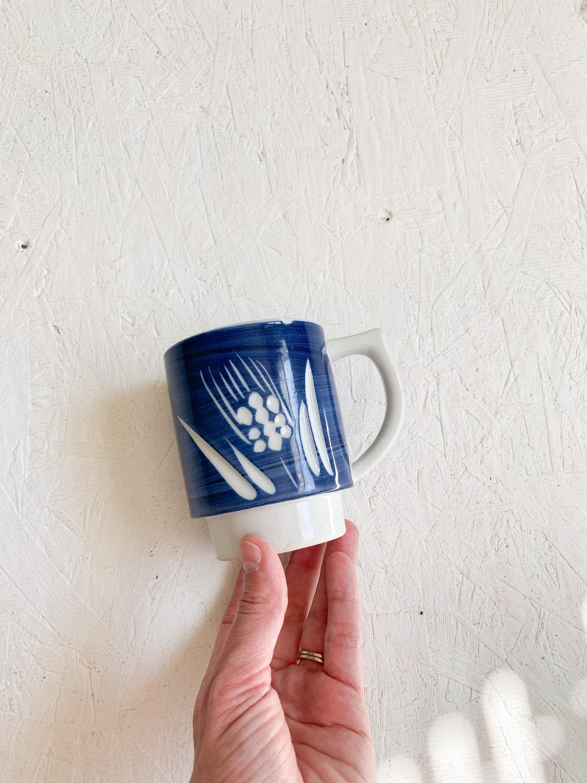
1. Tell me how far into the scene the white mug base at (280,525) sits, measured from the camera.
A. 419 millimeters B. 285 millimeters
B
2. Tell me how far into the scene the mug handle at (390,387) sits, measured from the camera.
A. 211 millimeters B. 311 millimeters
B
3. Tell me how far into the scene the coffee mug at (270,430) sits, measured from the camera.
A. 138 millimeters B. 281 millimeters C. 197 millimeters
B
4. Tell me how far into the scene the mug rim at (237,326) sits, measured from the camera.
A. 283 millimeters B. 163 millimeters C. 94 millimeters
A
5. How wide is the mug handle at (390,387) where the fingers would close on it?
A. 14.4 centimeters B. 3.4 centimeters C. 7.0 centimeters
B
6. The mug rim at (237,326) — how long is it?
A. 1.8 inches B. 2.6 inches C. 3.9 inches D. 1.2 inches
B
